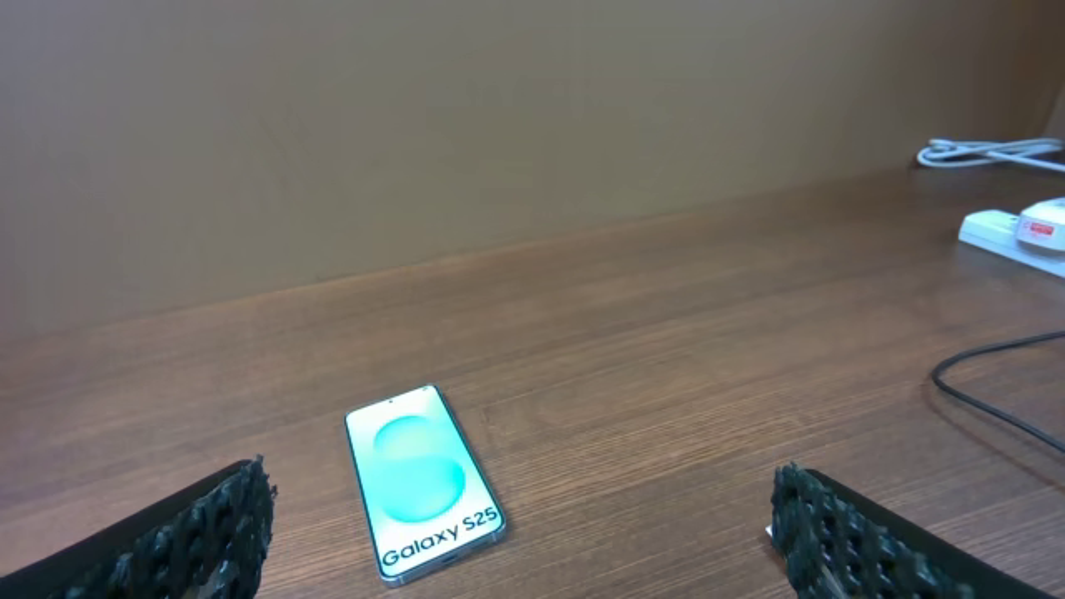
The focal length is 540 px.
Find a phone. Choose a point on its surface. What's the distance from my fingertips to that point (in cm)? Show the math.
Where the fingertips would meet: at (528, 492), depth ≈ 9.5 cm
Phone: at (435, 514), depth ≈ 29.9 cm
Ahead = object depth - fingertip depth = 29.9 - 9.5 = 20.4 cm
Right of the fingertips ≈ -5.4 cm
Down from the fingertips ≈ 8.5 cm
Total distance = √(ahead² + right² + down²) = √(20.4² + (-5.4)² + 8.5²) = 22.8 cm
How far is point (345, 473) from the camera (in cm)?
34.5
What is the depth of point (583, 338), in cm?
46.1
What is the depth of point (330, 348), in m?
0.48
